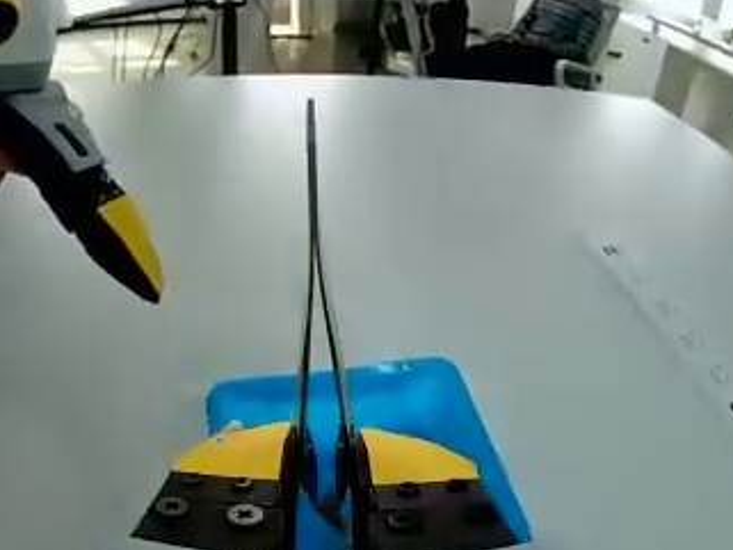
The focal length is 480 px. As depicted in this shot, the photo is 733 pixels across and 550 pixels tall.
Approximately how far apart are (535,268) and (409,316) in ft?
0.438

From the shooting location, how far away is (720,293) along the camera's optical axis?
0.396 metres

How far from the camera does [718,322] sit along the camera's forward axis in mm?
361

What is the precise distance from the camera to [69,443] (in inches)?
8.59

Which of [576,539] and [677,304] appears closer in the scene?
[576,539]

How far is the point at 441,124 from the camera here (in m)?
0.616

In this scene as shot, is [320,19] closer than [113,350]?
No

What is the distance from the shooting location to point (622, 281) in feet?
1.289

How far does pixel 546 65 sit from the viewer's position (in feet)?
6.186

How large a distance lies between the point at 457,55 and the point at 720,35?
373.2 centimetres

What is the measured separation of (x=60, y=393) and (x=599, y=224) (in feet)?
1.627

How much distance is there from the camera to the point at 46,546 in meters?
0.171

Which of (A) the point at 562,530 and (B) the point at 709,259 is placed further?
(B) the point at 709,259

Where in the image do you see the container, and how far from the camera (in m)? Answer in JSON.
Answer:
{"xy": [421, 409], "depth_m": 0.251}

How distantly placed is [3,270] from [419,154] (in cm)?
44.2

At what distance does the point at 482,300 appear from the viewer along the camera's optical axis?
14.14 inches

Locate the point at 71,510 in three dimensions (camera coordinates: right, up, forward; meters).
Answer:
(-0.144, -0.126, 0.191)

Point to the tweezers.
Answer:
(313, 268)

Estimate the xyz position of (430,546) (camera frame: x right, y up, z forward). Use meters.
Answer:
(0.011, -0.044, 0.069)
